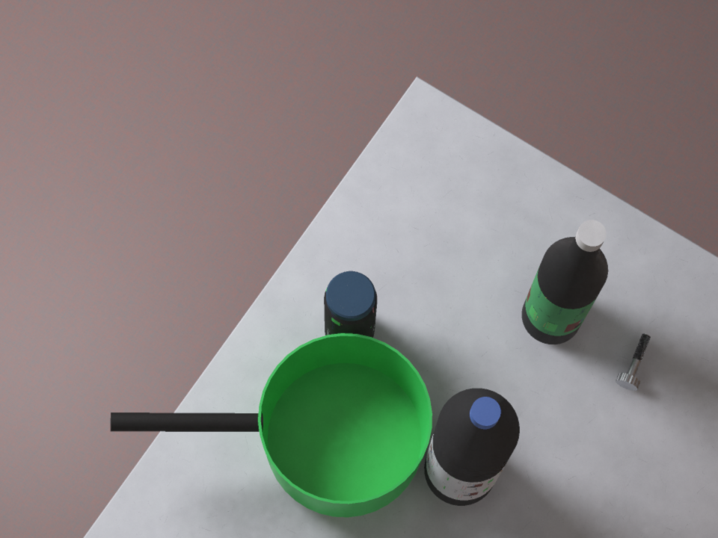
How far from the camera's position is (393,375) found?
1.758 m

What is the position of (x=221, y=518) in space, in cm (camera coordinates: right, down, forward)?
(-16.5, 30.0, 171.9)

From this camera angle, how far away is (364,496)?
5.665 ft

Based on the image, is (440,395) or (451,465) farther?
(440,395)

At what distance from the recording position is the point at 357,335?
66.01 inches

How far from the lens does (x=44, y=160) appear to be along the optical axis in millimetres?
2671

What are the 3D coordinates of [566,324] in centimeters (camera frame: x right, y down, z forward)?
(24.8, 6.7, 171.4)

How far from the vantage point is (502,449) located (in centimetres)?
150.0

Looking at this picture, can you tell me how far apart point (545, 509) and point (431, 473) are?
0.537ft

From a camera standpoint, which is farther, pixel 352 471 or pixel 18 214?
pixel 18 214

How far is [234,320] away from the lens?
2.577 m

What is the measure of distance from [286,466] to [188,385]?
82.8cm

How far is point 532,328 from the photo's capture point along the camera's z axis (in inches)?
69.92

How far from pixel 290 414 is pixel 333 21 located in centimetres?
121.2

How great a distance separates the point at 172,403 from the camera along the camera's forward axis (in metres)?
2.526

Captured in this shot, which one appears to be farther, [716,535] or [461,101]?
[461,101]

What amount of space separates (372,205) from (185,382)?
0.809m
